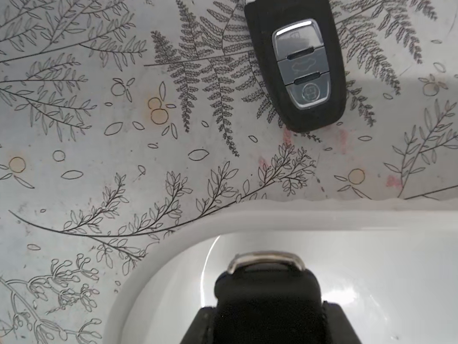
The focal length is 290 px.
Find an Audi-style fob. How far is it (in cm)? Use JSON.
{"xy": [290, 19], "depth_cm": 13.2}
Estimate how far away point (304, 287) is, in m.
0.082
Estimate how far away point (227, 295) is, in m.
0.082
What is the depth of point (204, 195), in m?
0.153
